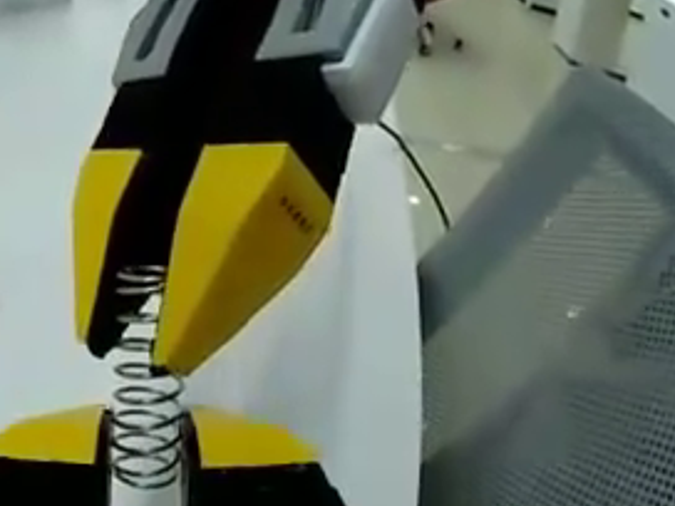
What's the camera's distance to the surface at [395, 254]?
35.5 centimetres
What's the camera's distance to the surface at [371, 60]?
10.4 centimetres
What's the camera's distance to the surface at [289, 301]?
30.7 centimetres
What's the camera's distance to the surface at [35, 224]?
30.7 centimetres
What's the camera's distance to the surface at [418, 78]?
254.1 centimetres
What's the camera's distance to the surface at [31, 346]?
24.1 centimetres
